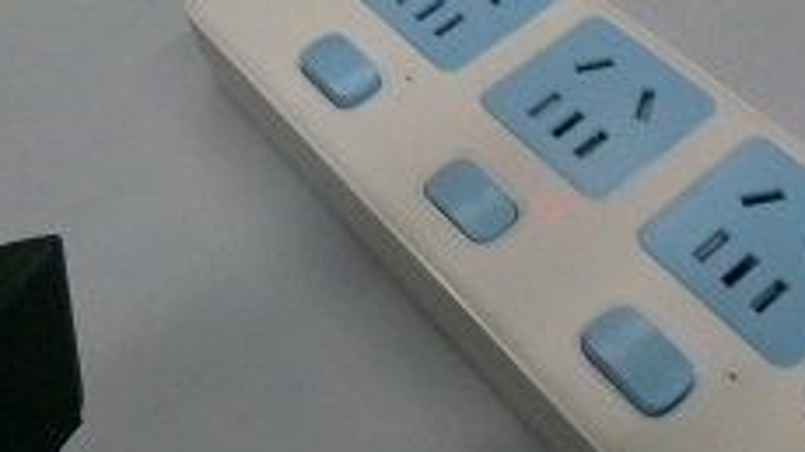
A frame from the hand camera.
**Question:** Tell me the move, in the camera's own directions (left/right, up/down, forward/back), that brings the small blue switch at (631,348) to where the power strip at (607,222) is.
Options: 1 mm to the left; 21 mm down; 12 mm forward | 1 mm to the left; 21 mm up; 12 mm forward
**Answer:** 1 mm to the left; 21 mm up; 12 mm forward

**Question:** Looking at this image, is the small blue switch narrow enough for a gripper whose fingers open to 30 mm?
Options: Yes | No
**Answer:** Yes

